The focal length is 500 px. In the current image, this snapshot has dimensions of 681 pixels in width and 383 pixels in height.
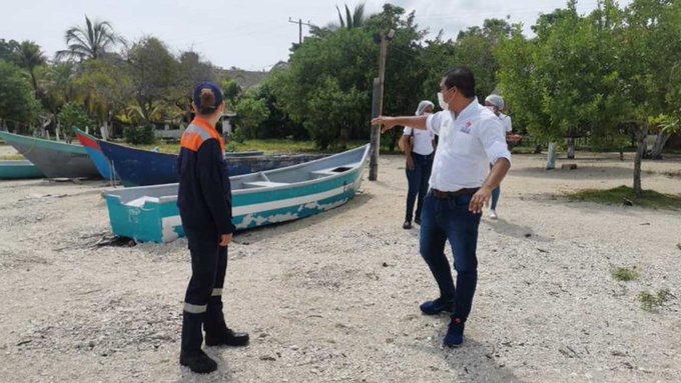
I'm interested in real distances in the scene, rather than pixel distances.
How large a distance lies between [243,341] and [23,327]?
1.78 meters

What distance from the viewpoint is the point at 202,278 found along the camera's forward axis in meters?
3.12

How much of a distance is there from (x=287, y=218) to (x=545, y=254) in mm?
3889

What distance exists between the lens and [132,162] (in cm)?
1045

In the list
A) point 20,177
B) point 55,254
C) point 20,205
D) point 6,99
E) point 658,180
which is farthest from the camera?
point 6,99

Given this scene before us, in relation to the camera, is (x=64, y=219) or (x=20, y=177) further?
(x=20, y=177)

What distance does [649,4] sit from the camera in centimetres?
934

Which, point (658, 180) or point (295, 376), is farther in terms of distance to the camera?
point (658, 180)

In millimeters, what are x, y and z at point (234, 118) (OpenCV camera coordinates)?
(-7566, -5235, 35969)

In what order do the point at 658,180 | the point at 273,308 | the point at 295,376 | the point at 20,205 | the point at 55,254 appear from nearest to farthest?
the point at 295,376, the point at 273,308, the point at 55,254, the point at 20,205, the point at 658,180

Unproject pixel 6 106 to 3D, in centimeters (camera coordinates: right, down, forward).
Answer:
(-2186, -557, 3288)

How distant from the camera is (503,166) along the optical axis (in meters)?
3.01

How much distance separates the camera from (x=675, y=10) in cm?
892

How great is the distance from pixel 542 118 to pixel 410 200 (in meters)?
6.02

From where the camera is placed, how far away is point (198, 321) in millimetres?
3178

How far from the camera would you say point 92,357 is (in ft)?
11.1

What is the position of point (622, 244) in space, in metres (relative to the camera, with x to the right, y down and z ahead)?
(3.52, 0.66, 6.27)

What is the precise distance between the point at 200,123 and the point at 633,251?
5.32m

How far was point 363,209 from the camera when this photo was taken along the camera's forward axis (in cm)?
897

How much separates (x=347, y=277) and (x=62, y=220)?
5.82 meters

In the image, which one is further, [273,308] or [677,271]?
[677,271]

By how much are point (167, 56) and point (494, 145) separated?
33652 mm

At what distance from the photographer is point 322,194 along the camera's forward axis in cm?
873
